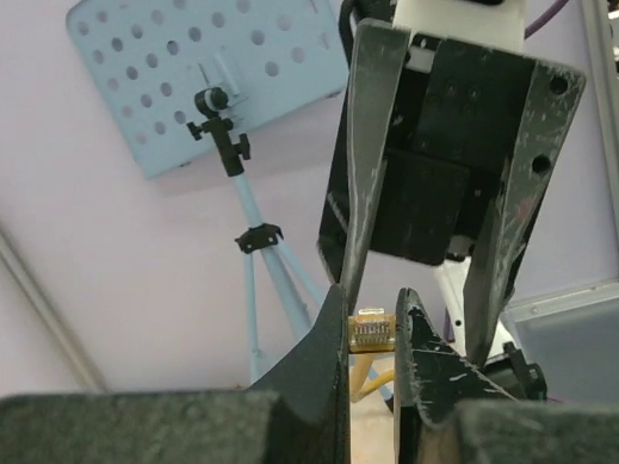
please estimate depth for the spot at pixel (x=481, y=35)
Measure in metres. The spot at pixel (x=481, y=35) sits about 0.211 m away.
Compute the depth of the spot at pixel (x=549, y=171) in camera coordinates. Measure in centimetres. Somewhere near 18.8 cm.
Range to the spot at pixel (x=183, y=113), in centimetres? I'd estimate 77.5 cm.
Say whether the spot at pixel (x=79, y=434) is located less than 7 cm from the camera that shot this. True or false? true
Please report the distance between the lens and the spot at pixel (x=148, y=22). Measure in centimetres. Maybe 74.2 cm.
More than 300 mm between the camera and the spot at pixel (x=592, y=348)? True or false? true
